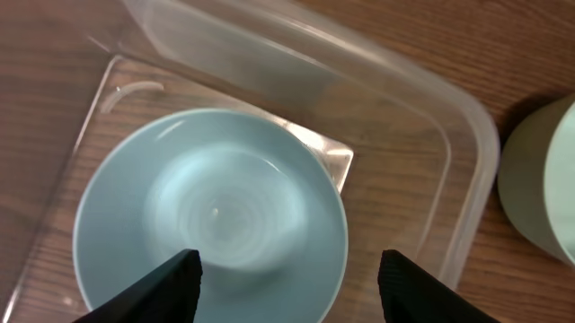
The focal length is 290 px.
aim check on the container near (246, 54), tolerance 27mm
(yes/no) Answer: no
What's the distance between the gripper's fingertips and the bowl near (212, 185)? Answer: 80mm
How far must I push the gripper forward so the fingertips line up with the container? Answer: 118mm
